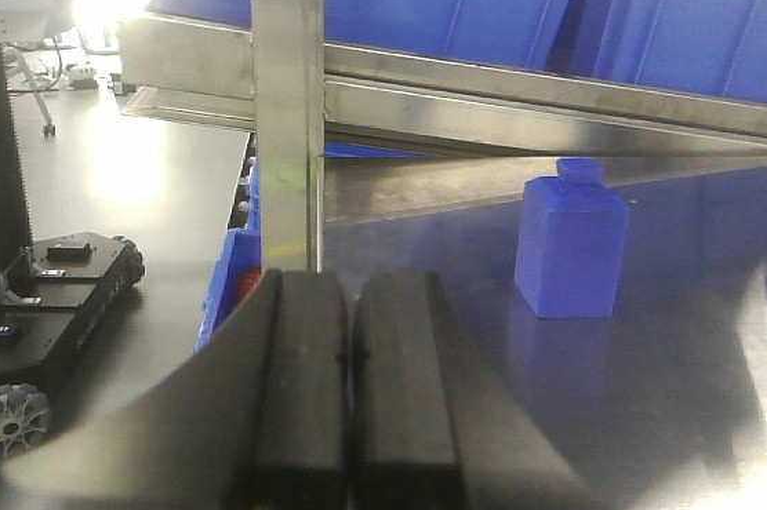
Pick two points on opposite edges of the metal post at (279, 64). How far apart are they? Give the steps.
True size ≈ 6.1 cm
Edges: (254, 64), (321, 64)
Size in pixels = 321 - 254 = 67 px
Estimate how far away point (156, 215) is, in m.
2.38
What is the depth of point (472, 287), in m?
0.42
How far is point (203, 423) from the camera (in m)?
0.07
